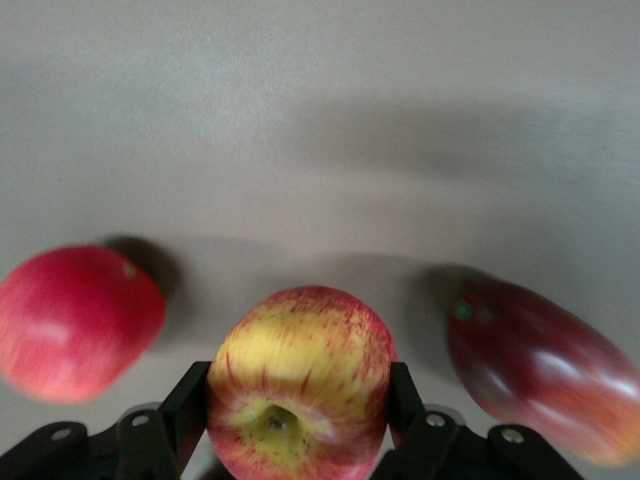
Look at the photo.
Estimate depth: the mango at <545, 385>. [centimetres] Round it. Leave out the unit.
18
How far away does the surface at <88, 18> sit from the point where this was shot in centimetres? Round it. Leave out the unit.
19
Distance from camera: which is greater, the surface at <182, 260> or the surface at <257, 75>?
surface at <182, 260>
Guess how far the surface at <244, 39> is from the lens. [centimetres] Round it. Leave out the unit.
19
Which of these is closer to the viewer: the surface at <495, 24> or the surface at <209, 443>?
surface at <495, 24>
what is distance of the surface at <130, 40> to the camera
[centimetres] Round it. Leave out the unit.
19
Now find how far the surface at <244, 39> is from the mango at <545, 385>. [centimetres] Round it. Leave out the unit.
22
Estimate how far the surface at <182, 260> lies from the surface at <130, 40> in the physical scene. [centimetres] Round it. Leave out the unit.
12
